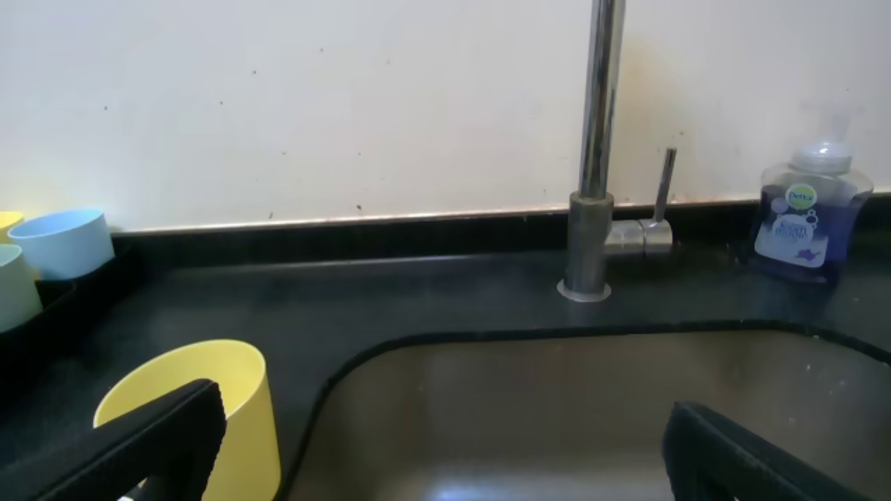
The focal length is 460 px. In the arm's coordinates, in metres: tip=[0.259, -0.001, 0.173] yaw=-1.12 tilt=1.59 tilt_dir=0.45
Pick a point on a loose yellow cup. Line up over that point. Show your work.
Loose yellow cup: at (248, 443)
Going straight down, the gripper lands: below the image
Offset right in the image: about -0.106 m
Offset up in the image: about 0.081 m
Image right, in the arm's axes = (cos(yaw), sin(yaw)) = (cos(-1.12), sin(-1.12)) = (0.436, -0.900)
Image up, in the arm's axes = (-sin(yaw), cos(yaw)) = (0.900, 0.436)
Move = offset right * image right + offset up * image up = -0.106 * (0.436, -0.900) + 0.081 * (0.900, 0.436) = (0.027, 0.131) m
Target = tip + move = (0.259, -0.001) + (0.027, 0.131) = (0.286, 0.130) m
Length of the move = sqrt(0.027^2 + 0.131^2) = 0.134 m
Lined up already (within 0.02 m)? 0.134 >= 0.02, so no
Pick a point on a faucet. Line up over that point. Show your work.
Faucet: at (600, 153)
Going straight down, the gripper lands: below the image
Offset right in the image: about 0.119 m
Offset up in the image: about 0.294 m
Image right, in the arm's axes = (cos(yaw), sin(yaw)) = (cos(-1.12), sin(-1.12)) = (0.436, -0.900)
Image up, in the arm's axes = (-sin(yaw), cos(yaw)) = (0.900, 0.436)
Move = offset right * image right + offset up * image up = 0.119 * (0.436, -0.900) + 0.294 * (0.900, 0.436) = (0.316, 0.021) m
Target = tip + move = (0.259, -0.001) + (0.316, 0.021) = (0.575, 0.020) m
Length of the move = sqrt(0.316^2 + 0.021^2) = 0.317 m
Lined up already (within 0.02 m)? 0.317 >= 0.02, so no
